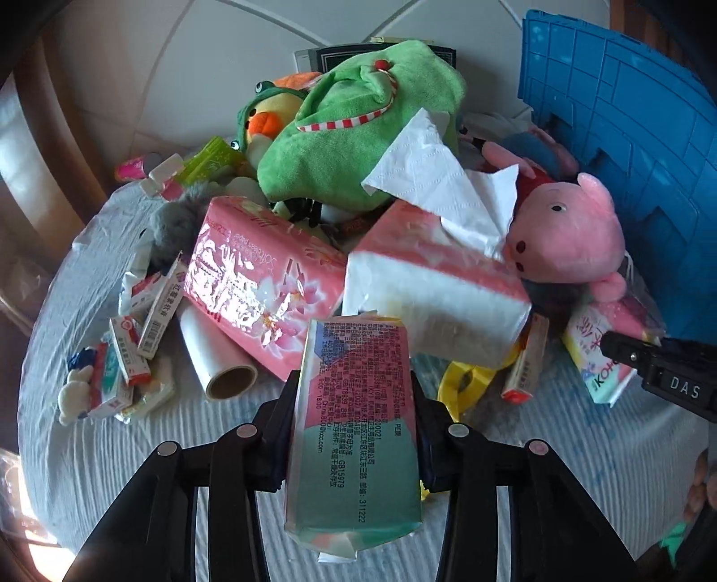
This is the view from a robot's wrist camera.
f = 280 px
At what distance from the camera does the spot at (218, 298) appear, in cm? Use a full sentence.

The spot at (218, 298) has a depth from the camera of 18.5 centimetres.

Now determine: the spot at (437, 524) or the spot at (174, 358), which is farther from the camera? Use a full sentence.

Between the spot at (437, 524) and the spot at (174, 358), the object deeper in the scene is the spot at (174, 358).

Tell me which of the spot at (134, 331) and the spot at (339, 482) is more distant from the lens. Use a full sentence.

Of the spot at (134, 331) and the spot at (339, 482), the one with the larger depth is the spot at (134, 331).

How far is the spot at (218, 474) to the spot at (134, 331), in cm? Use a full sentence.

The real-world distance between the spot at (218, 474) and the spot at (134, 331) is approximately 24.5 centimetres.

